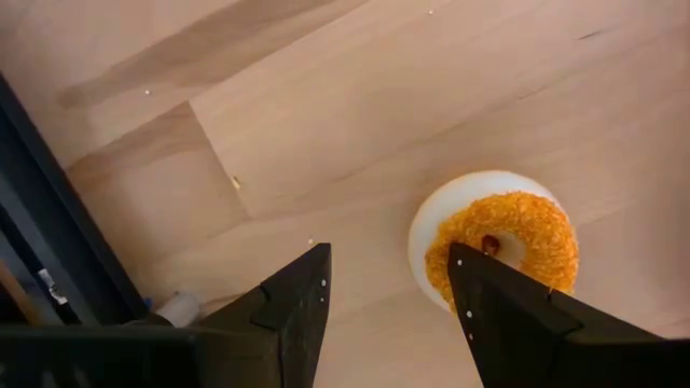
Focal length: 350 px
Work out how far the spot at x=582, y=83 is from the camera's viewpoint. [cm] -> 10.5
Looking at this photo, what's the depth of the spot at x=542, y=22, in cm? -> 10.2
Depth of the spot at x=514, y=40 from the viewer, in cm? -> 10.3
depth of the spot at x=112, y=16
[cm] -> 10.6
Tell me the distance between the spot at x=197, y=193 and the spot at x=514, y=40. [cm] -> 11.1
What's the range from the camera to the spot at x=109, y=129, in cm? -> 11.3
